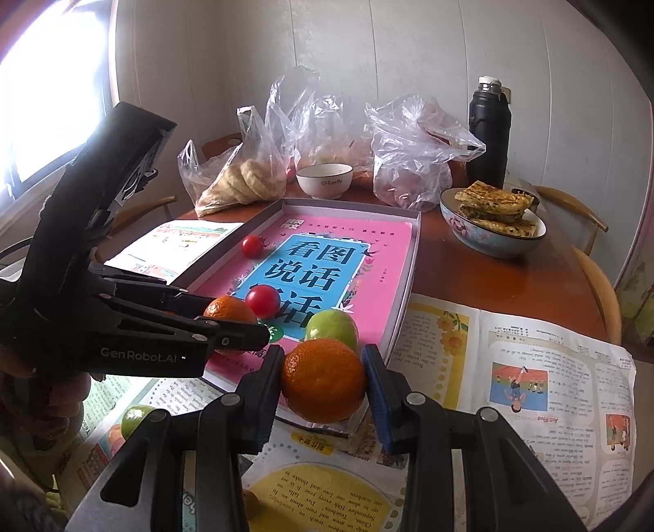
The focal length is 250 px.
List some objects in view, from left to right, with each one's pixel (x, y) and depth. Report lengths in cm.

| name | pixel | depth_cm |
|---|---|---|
| wooden chair | [124, 218] | 77.5 |
| newspaper | [166, 251] | 38.5 |
| wooden chair | [217, 147] | 97.2 |
| red cherry tomato | [252, 246] | 30.1 |
| clear plastic bag | [253, 170] | 46.8 |
| flatbread | [255, 176] | 46.3 |
| red cherry tomato | [264, 300] | 21.3 |
| clear plastic bag | [308, 127] | 43.6 |
| white bowl | [329, 181] | 42.7 |
| green fruit | [335, 324] | 16.4 |
| clear plastic bag | [413, 142] | 34.3 |
| flatbread | [469, 213] | 29.5 |
| flatbread | [480, 196] | 29.1 |
| floral bowl | [482, 240] | 27.1 |
| black thermos bottle | [490, 114] | 34.3 |
| flatbread | [523, 228] | 27.5 |

